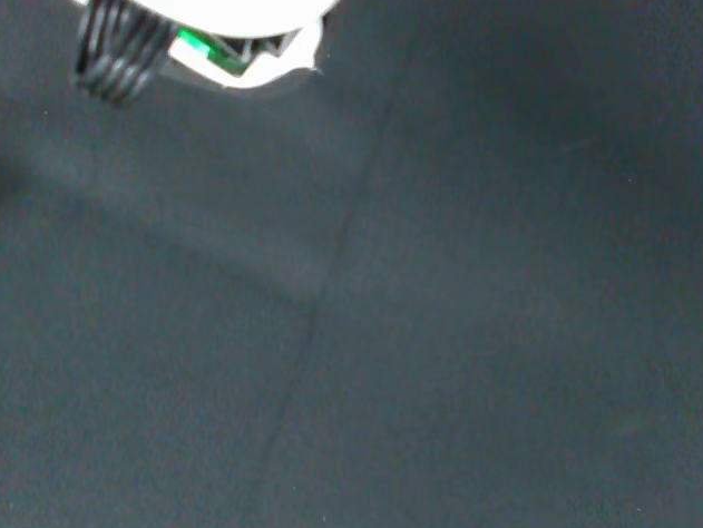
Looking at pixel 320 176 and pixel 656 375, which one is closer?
pixel 320 176

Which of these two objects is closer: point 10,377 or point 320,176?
point 10,377

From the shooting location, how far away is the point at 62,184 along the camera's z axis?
30.2 cm

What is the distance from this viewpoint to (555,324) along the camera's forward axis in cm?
39.8

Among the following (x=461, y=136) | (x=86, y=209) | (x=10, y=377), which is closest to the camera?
(x=10, y=377)

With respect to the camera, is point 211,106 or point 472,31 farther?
point 472,31

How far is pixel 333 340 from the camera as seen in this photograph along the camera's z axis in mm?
338

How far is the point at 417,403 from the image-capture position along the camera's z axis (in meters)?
0.349

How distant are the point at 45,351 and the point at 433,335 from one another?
188 millimetres

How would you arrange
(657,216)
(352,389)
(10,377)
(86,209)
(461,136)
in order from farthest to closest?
(657,216)
(461,136)
(352,389)
(86,209)
(10,377)

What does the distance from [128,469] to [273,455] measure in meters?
0.063

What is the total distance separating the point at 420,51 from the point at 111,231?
208mm

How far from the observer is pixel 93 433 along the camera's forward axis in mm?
284

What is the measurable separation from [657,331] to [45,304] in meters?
0.353

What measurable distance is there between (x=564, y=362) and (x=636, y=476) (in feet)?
0.259

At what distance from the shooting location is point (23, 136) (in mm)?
300

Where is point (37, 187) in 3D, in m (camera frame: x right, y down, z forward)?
(-0.136, -0.033, 0.298)

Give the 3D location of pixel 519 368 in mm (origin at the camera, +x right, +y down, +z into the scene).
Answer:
(94, 58, 381)

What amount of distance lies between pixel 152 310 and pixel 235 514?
3.82 inches

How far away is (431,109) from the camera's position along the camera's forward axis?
39.7 centimetres

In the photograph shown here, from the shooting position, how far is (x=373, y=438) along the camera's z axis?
1.100 ft

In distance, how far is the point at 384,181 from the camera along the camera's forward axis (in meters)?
0.372

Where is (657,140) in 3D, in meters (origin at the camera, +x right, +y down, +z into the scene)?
(0.211, -0.085, 0.473)
